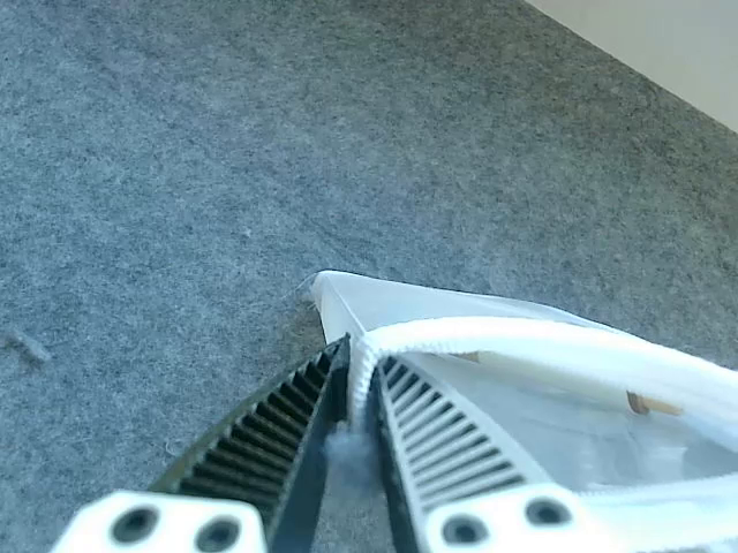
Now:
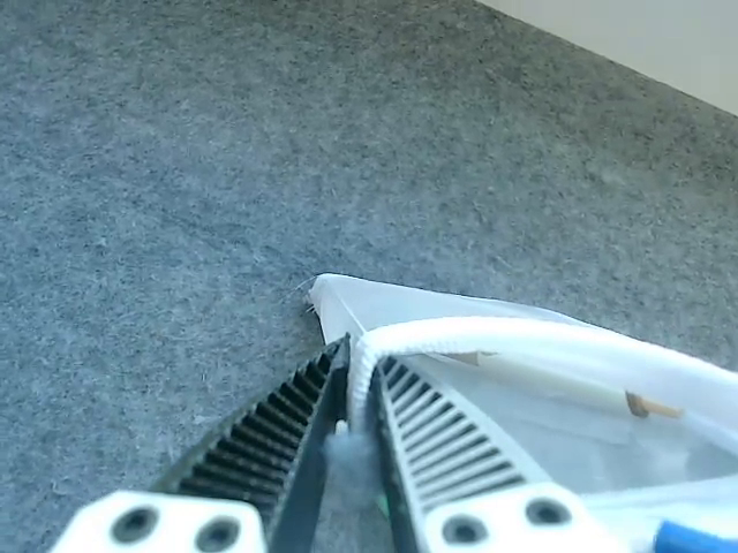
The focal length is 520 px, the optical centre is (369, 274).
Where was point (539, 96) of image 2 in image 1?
[682, 170]
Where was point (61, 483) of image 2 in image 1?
[175, 442]
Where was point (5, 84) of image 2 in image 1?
[190, 74]
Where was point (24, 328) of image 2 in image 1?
[170, 295]
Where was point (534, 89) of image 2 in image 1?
[678, 162]
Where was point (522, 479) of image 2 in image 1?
on the gripper
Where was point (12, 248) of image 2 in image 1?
[172, 221]
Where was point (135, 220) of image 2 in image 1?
[279, 218]
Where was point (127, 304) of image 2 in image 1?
[259, 292]
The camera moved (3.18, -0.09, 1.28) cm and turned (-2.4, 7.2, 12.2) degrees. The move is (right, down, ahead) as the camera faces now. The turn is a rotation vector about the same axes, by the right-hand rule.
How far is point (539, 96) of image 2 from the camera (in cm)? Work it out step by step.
In image 1: (682, 170)
Lens distortion: small
Corrected for the turn = (682, 170) rotated by (2.4, -7.2, -12.2) degrees = (573, 100)
Parallax in x = 573 - 539 = 34 px
Pixels from centre = 573 - 369 = 204 px
Depth = (focal length * move right - pixels from centre * move ahead) / parallax = (520 * 3.18 - 204 * 1.28) / 34 = (1653.6 - 261.12) / 34 = 1392.48 / 34 = 41.0 cm
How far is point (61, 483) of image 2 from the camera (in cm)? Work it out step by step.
In image 1: (175, 442)
Lens distortion: small
Corrected for the turn = (175, 442) rotated by (2.4, -7.2, -12.2) degrees = (141, 472)
Parallax in x = 141 - 61 = 80 px
Pixels from centre = 141 - 369 = -228 px
Depth = (focal length * move right - pixels from centre * move ahead) / parallax = (520 * 3.18 - (-228) * 1.28) / 80 = (1653.6 - (-291.84)) / 80 = 1945.44 / 80 = 24.3 cm
